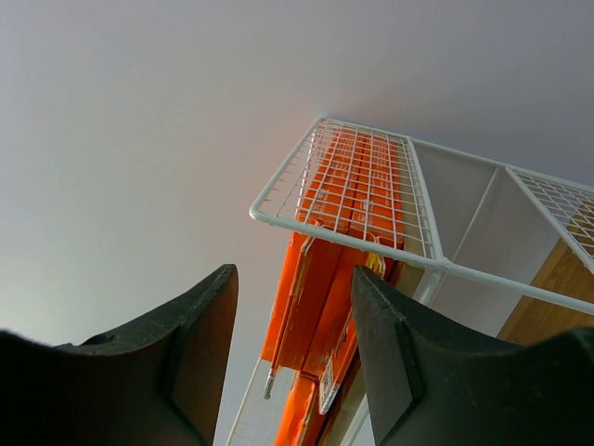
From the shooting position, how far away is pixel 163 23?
0.956 feet

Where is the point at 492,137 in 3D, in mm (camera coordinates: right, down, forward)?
(160, -68, 294)

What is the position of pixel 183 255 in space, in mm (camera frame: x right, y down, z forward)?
(-122, 37, 400)

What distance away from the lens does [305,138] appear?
252 millimetres

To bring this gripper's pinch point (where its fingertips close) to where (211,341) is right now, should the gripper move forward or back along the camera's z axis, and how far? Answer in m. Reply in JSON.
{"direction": "back", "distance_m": 0.043}

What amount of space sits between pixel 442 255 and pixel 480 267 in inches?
9.22

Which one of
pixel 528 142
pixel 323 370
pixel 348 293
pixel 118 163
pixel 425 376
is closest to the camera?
pixel 425 376

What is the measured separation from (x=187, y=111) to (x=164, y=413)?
0.292 meters

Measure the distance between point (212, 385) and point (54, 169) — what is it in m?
0.359

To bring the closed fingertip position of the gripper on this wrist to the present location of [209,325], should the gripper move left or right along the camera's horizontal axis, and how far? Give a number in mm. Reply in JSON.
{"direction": "left", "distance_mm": 22}

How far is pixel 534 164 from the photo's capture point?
299 mm

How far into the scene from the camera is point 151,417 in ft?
0.217

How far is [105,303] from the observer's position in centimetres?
46.0

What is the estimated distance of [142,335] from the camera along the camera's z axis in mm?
76

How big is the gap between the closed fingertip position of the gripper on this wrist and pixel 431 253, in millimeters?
60

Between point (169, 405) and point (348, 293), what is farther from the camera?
point (348, 293)

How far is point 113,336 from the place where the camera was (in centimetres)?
7.6

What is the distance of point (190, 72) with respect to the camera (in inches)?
12.06

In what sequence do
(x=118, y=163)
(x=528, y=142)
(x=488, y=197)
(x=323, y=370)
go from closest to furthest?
(x=323, y=370) → (x=528, y=142) → (x=488, y=197) → (x=118, y=163)

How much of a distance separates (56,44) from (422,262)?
13.79 inches

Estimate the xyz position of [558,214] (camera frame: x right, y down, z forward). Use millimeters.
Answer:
(182, -5, 250)

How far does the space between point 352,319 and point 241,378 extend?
38.2 centimetres

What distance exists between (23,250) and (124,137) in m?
0.221

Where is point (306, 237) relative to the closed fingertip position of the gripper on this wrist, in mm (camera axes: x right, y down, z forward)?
(8, -12, 18)

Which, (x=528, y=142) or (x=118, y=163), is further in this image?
(x=118, y=163)

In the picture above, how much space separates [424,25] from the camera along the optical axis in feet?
0.849

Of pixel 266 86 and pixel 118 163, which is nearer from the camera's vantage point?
pixel 266 86
